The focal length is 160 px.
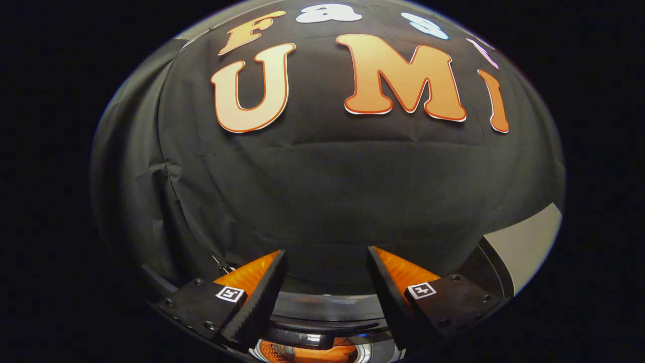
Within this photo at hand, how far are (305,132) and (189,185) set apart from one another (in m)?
0.56

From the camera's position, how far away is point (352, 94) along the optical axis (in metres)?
0.36

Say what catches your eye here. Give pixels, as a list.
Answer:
- pale grey panel (526, 247)
- washing machine (327, 308)

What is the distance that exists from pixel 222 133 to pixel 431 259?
1.03m

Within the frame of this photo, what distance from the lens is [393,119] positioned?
0.37 meters

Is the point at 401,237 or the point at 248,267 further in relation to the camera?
the point at 401,237

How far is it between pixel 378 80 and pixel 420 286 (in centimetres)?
47.2

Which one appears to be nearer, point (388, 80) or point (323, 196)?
point (388, 80)

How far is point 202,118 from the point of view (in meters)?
0.44

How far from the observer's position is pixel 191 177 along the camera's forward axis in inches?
20.48

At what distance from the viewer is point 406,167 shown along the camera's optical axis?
42.4 centimetres

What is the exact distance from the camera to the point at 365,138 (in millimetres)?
408

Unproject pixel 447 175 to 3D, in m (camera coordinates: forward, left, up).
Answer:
(0.413, -0.372, 0.044)

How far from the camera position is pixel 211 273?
66.1 centimetres

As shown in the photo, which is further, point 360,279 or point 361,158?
point 360,279

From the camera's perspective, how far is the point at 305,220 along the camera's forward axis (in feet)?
1.81

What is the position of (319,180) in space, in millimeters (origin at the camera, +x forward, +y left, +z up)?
(480, 21, 25)

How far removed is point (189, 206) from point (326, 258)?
651 mm
